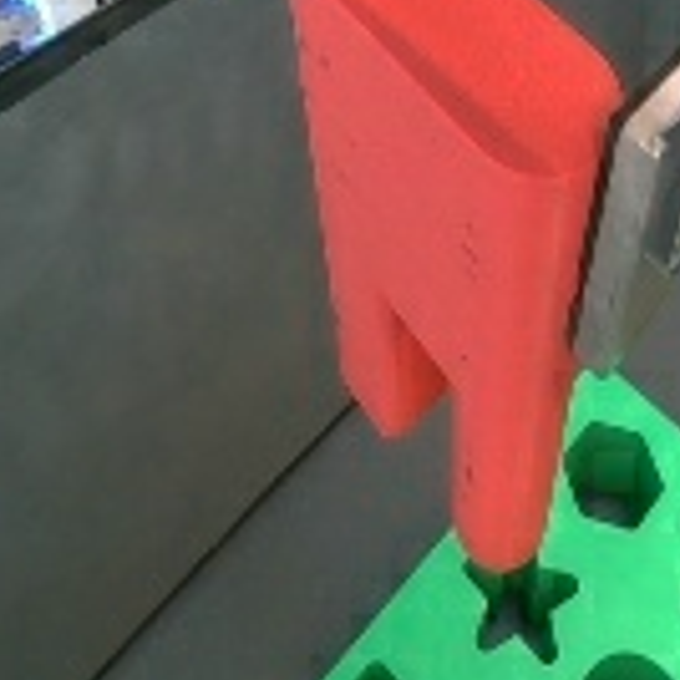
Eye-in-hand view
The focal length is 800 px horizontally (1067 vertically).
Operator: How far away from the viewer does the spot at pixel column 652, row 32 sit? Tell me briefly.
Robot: It's 0.627 m away.
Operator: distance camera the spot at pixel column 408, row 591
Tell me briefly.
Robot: Close to 0.389 m.
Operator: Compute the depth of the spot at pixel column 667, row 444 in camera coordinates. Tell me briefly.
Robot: The depth is 0.416 m.
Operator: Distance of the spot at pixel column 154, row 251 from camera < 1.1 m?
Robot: Yes
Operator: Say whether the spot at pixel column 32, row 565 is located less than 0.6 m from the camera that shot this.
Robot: Yes
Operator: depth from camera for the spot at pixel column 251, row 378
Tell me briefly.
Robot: Estimated at 0.474 m.
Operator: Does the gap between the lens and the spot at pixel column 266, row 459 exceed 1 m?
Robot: No
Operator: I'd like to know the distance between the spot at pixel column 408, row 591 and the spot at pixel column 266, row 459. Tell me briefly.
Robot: Somewhere around 0.124 m.
